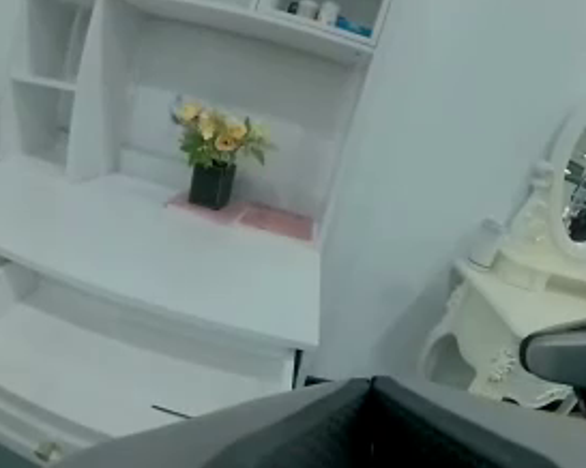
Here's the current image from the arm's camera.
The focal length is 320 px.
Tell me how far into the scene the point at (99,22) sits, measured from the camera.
~72.5 centimeters
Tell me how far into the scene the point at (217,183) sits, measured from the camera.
~88.5 centimeters
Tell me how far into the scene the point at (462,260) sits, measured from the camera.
~105.0 centimeters
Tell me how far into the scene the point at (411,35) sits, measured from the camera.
~85.6 centimeters
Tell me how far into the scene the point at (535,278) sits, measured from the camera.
~91.6 centimeters
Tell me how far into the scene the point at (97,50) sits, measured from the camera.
~76.7 centimeters
